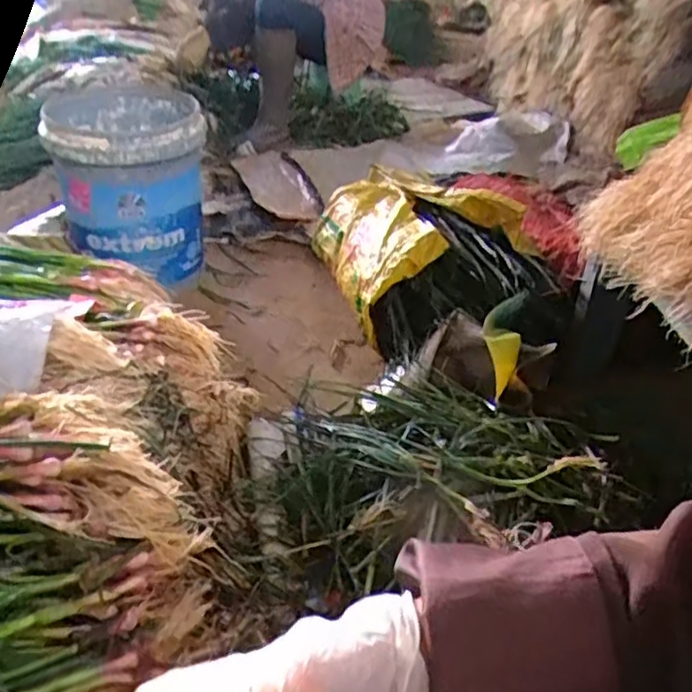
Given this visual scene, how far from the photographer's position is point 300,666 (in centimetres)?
30.0

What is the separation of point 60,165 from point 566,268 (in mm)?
990

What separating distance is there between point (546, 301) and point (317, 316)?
1.686 feet

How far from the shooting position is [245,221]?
1.796 metres

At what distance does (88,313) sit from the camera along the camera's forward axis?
2.522 feet

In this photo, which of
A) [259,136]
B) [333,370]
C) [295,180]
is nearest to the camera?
[333,370]

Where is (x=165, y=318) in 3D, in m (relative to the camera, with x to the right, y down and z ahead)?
(-0.211, -0.033, 0.784)

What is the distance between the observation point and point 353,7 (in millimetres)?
2329

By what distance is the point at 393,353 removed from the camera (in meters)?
1.221

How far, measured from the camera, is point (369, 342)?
4.327 feet

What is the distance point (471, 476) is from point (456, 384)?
0.733ft

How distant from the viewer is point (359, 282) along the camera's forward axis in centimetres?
133.1

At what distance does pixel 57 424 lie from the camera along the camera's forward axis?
0.534 m

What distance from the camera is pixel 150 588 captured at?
1.722 ft

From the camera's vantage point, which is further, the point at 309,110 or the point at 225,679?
the point at 309,110

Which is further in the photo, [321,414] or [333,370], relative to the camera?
[333,370]

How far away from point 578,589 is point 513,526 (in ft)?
1.700

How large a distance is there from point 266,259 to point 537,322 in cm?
74.9

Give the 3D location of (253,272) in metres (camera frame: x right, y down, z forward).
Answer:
(-0.218, -0.172, 1.580)

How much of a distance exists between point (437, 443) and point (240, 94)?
180.3 centimetres

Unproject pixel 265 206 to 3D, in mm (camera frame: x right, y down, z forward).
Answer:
(-222, -382, 1832)

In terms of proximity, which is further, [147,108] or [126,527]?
[147,108]

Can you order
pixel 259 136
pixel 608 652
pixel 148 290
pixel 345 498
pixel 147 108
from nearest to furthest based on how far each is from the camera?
pixel 608 652, pixel 345 498, pixel 148 290, pixel 147 108, pixel 259 136
